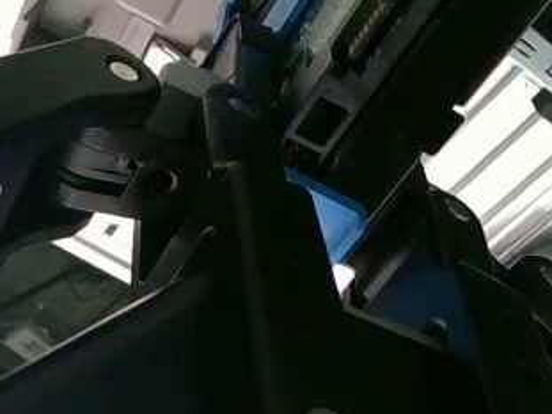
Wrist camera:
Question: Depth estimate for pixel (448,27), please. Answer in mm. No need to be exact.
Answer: 117

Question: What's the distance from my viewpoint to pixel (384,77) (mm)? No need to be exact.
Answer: 123

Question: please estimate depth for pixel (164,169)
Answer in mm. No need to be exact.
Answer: 115

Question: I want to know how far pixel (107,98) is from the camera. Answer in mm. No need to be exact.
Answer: 105

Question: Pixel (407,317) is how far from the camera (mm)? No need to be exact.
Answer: 114

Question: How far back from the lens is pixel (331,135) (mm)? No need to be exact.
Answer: 129

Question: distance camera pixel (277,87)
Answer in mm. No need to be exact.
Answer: 138

